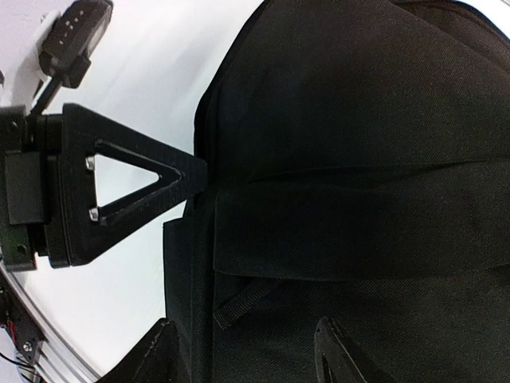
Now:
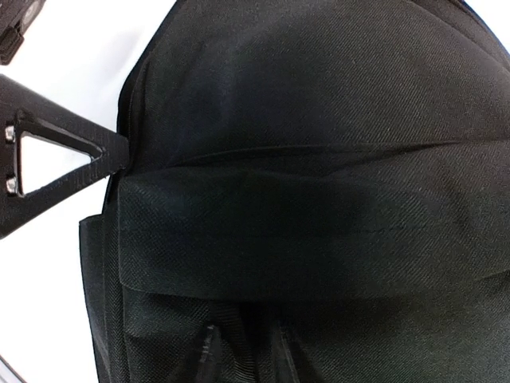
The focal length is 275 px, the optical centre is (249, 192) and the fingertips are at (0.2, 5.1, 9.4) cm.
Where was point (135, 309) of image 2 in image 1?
[225, 289]
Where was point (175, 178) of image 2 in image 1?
[258, 190]
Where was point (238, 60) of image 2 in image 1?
[302, 89]
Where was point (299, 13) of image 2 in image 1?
[349, 48]
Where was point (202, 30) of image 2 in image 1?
[266, 60]
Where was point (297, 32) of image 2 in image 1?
[349, 68]
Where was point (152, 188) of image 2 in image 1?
[241, 198]
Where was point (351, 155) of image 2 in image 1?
[391, 173]
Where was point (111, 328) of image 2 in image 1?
[197, 309]
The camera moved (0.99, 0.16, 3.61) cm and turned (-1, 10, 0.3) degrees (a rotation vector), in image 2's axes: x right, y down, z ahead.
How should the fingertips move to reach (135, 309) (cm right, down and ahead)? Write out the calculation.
In image 1: (225, 289)
Lens distortion: too large to triangulate
Depth by eye ≈ 9.8 cm
Right of the camera ≈ -4.6 cm
Down from the camera ≈ 4.7 cm
From the fingertips = (right, down, depth) − fingertips = (-4.6, 4.7, 9.8) − (0.2, 5.1, 9.4) = (-4.8, -0.4, 0.4) cm
If I closed now, would that point be between the fingertips? maybe
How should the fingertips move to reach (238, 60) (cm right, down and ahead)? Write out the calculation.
In image 1: (302, 89)
Lens distortion: too large to triangulate
Depth by eye ≈ 14.0 cm
Right of the camera ≈ -0.6 cm
Down from the camera ≈ -7.3 cm
From the fingertips = (right, down, depth) − fingertips = (-0.6, -7.3, 14.0) − (0.2, 5.1, 9.4) = (-0.8, -12.4, 4.6) cm
If I closed now, would that point be between the fingertips? no
